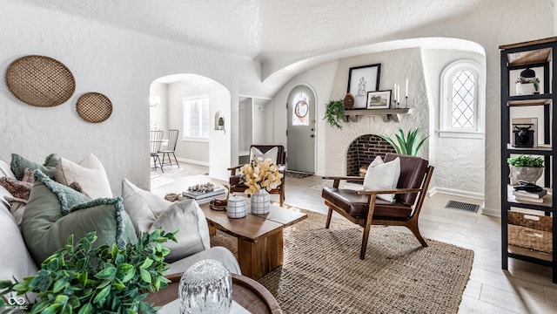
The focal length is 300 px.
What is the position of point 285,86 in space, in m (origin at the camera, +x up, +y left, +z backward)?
(1.62, -0.15, -6.86)

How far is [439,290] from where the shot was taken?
6.78ft

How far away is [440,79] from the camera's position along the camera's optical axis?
4.97m

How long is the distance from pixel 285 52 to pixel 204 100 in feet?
11.8

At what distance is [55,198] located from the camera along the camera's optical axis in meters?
1.06

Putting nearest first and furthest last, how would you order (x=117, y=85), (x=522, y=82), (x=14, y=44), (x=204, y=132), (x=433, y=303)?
(x=433, y=303), (x=522, y=82), (x=14, y=44), (x=117, y=85), (x=204, y=132)

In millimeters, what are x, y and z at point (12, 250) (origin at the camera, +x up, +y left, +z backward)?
(-260, 739, -824)

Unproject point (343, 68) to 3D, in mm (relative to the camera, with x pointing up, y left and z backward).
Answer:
(1695, -1244, -5691)

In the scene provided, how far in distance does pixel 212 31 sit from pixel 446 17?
329 cm

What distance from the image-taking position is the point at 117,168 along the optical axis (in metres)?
4.02

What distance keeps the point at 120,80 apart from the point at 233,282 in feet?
12.2

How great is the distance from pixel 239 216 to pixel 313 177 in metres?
4.01

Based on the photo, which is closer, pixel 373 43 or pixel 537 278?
pixel 537 278

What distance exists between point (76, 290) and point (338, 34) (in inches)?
190

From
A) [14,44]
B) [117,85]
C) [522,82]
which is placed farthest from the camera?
[117,85]

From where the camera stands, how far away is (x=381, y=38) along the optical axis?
452 centimetres

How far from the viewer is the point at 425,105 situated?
481 centimetres

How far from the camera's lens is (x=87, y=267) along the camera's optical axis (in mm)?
631

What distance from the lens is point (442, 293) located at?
6.64 ft

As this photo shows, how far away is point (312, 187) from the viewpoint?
5305 millimetres

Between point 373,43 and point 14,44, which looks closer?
point 14,44

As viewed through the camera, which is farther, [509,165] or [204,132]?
[204,132]

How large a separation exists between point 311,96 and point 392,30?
2.36 m
